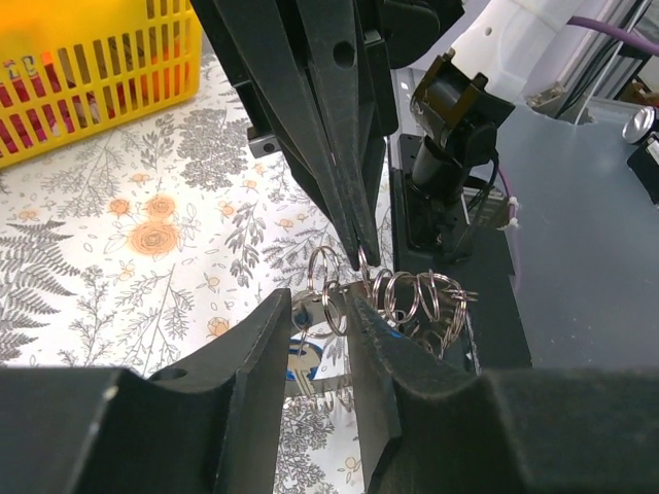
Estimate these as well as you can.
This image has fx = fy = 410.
Given the point at [587, 35] and the point at [124, 324], return the one closer to the camera.

the point at [124, 324]

Can you see whether the point at [254, 143] or the point at [446, 65] is farther from the camera?

the point at [446, 65]

From the camera, how far is the point at [166, 127]?

48.9 centimetres

Tell me how far it is between the point at [446, 65] and the point at [166, 127].

32.7 centimetres

